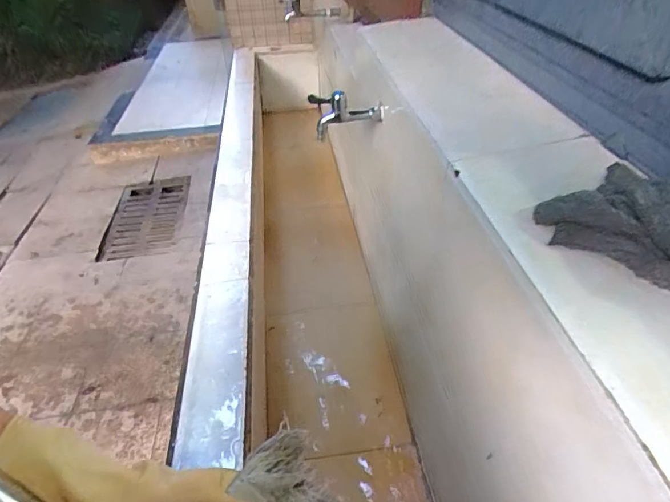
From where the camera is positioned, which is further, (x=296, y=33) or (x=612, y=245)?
(x=296, y=33)

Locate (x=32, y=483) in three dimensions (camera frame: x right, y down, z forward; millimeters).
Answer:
(-216, 166, 308)

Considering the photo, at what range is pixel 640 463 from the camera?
0.250 meters

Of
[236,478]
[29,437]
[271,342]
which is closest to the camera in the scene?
[29,437]

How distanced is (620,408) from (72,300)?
209.7 cm

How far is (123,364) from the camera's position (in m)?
1.619

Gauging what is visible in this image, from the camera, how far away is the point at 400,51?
3.282 ft

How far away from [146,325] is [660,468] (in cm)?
182.0

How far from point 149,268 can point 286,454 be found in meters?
1.759

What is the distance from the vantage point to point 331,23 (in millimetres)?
1625

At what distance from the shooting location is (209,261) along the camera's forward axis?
2.625ft

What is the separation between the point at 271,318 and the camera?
3.453 ft

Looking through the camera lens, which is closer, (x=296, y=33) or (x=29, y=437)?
(x=29, y=437)

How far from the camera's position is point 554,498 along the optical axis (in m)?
0.357

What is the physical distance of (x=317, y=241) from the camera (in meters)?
1.415

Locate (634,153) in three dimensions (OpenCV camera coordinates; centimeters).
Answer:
(31.1, -10.1, 44.8)

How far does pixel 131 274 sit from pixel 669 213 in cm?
199.8

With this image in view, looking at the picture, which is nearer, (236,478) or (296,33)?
(236,478)

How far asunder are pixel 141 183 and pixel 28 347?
1183mm

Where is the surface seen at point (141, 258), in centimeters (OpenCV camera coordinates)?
(-89.5, 3.6, 199.6)

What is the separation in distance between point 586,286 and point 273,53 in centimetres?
191.3

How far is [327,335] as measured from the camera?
3.341 ft

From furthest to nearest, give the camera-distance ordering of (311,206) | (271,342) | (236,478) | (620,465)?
(311,206)
(271,342)
(236,478)
(620,465)
